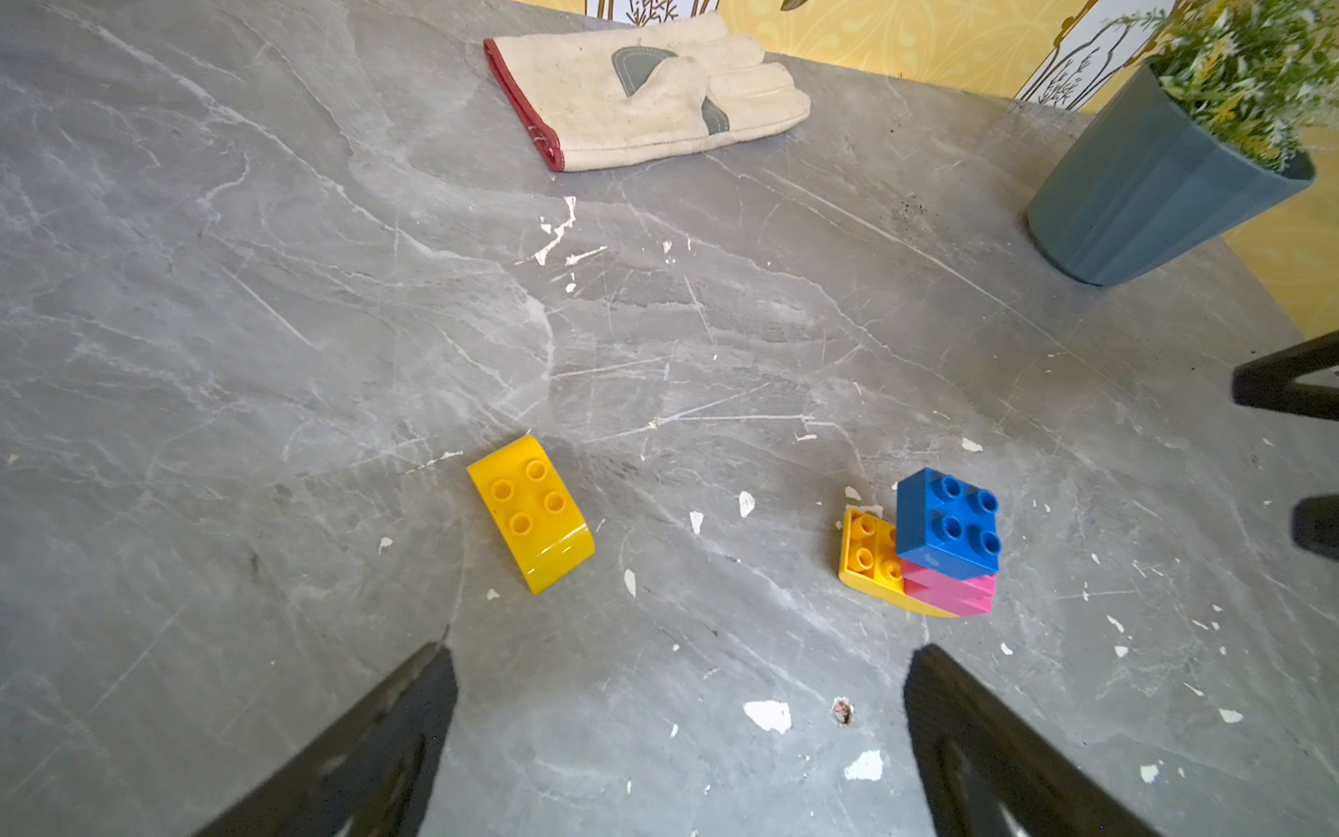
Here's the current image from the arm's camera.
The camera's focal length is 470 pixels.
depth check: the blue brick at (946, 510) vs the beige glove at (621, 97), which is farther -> beige glove
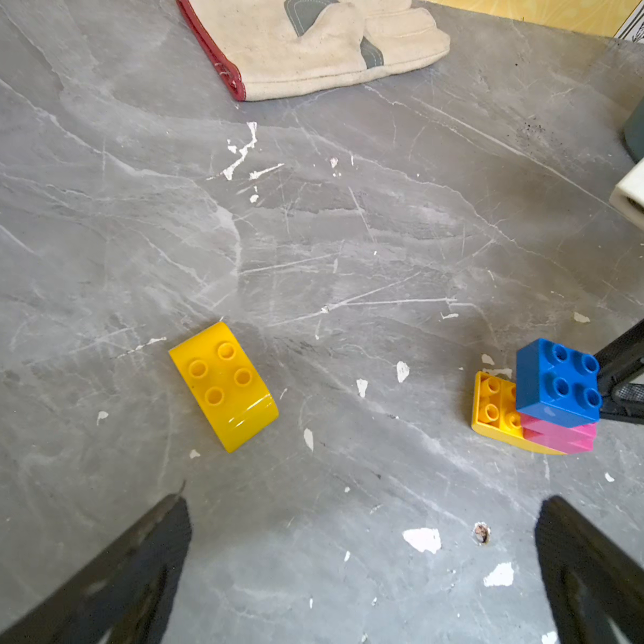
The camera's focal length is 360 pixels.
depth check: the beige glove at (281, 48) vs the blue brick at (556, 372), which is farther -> beige glove
